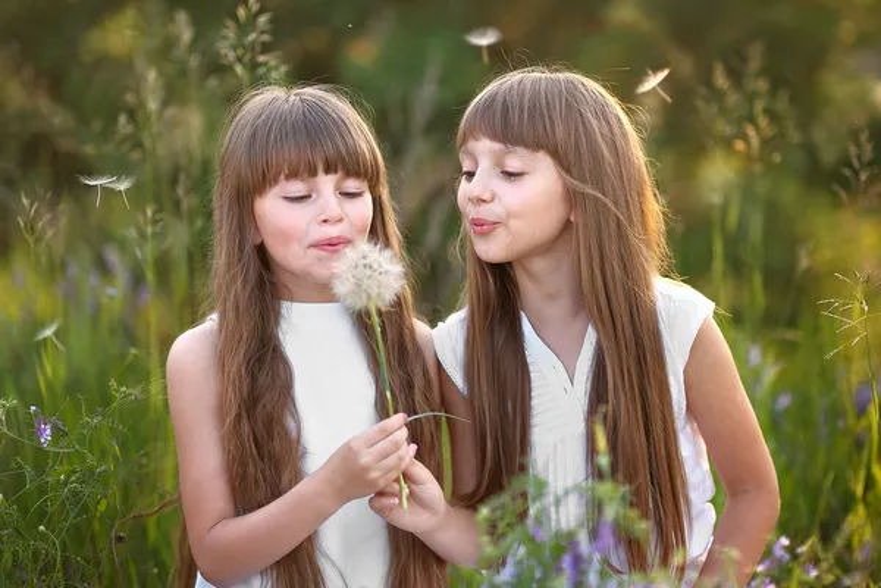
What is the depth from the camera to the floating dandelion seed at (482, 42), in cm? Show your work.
Edge pixels: (465, 33), (488, 62)
Actual span across the line of sight ~ 8.9 cm
Span in the image = sqrt((488 - 465)**2 + (62 - 33)**2) = 37 px
Focal length ~ 1390 px
Distance = focal length * actual span / span in the image = 1390 * 8.9 / 37 = 334.4 cm
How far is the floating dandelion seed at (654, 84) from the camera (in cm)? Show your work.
Edge pixels: (635, 93), (670, 68)
Actual span across the line of sight ~ 9.3 cm
Span in the image = sqrt((670 - 635)**2 + (93 - 68)**2) = 43 px
Distance = focal length * actual span / span in the image = 1390 * 9.3 / 43 = 300.6 cm
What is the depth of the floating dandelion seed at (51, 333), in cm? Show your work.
Edge pixels: (59, 320), (59, 350)
Actual span across the line of sight ~ 6.5 cm
Span in the image = 350 - 320 = 30 px
Distance = focal length * actual span / span in the image = 1390 * 6.5 / 30 = 301.2 cm
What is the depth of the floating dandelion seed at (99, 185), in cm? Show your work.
Edge pixels: (77, 178), (117, 178)
Actual span across the line of sight ~ 8.1 cm
Span in the image = 117 - 77 = 40 px
Distance = focal length * actual span / span in the image = 1390 * 8.1 / 40 = 281.5 cm
